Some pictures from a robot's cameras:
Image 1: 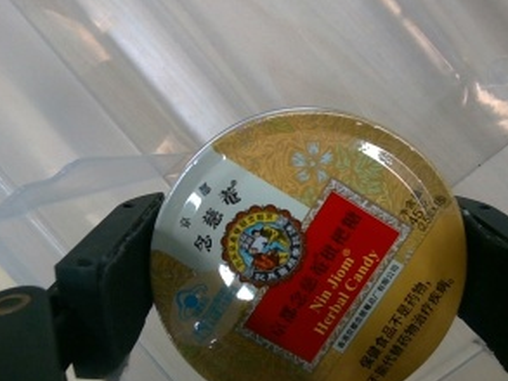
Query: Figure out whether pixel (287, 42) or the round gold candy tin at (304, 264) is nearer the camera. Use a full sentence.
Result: Of pixel (287, 42) and the round gold candy tin at (304, 264), the one nearer the lens is the round gold candy tin at (304, 264).
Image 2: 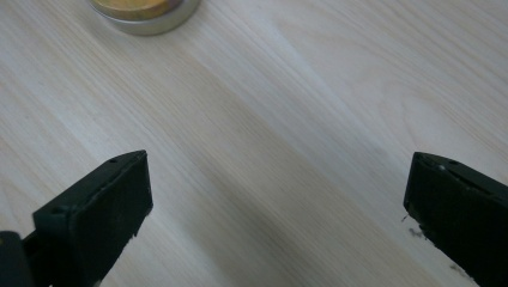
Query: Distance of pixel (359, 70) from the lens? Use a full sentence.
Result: Looking through the camera, pixel (359, 70) is about 0.156m away.
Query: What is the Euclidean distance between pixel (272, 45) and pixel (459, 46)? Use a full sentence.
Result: The direct distance between pixel (272, 45) and pixel (459, 46) works out to 0.115m.
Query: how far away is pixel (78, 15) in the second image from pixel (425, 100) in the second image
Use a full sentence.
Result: The estimated distance from pixel (78, 15) in the second image to pixel (425, 100) in the second image is 0.221m.
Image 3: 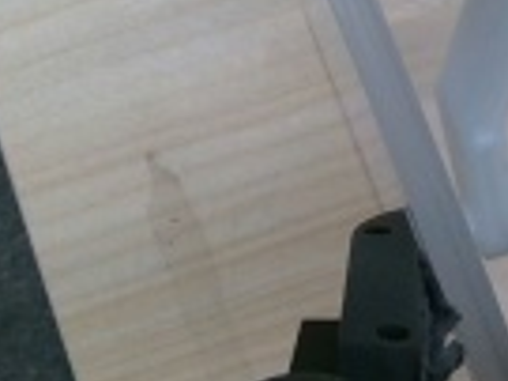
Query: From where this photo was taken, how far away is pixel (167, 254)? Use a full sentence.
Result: The camera sees pixel (167, 254) at a depth of 0.187m.
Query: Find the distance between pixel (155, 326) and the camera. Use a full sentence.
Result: The estimated depth of pixel (155, 326) from the camera is 0.184m.
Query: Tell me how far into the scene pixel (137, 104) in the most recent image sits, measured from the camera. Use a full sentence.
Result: Pixel (137, 104) in the most recent image has a depth from the camera of 0.194m.
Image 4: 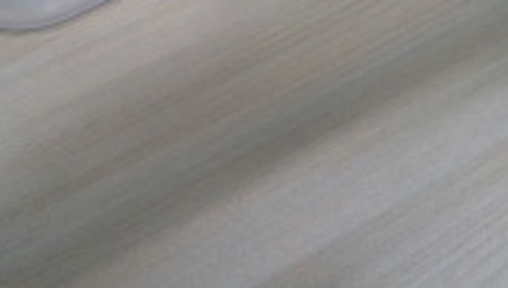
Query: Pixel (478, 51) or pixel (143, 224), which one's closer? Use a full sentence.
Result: Of pixel (143, 224) and pixel (478, 51), nearest the camera position is pixel (143, 224).
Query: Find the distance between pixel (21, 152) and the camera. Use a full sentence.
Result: Looking through the camera, pixel (21, 152) is about 0.147m away.
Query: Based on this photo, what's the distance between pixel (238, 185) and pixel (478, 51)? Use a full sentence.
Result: A straight line from pixel (238, 185) to pixel (478, 51) would be 0.078m long.
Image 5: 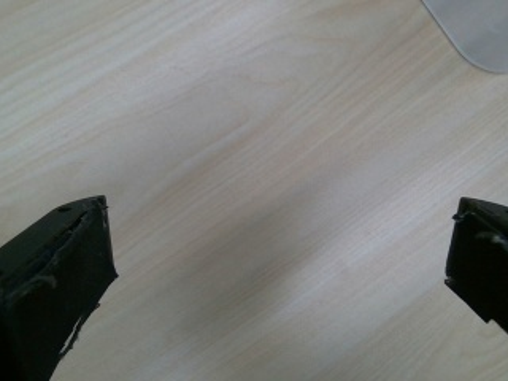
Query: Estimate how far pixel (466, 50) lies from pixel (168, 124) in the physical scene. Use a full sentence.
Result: Taking depth into account, pixel (168, 124) and pixel (466, 50) are 0.168m apart.
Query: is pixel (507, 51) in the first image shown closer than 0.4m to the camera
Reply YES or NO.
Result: YES.
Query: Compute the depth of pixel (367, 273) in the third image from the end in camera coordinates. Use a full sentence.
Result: Pixel (367, 273) in the third image from the end lies at roughly 0.093m from the camera.
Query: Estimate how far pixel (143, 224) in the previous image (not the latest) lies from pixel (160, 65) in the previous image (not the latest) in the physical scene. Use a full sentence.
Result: The vector from pixel (160, 65) in the previous image (not the latest) to pixel (143, 224) in the previous image (not the latest) has a length of 0.043m.
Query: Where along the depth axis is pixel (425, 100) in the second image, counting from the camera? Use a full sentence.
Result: Pixel (425, 100) in the second image lies at roughly 0.152m from the camera.
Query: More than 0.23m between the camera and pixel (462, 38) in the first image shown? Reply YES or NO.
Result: NO.
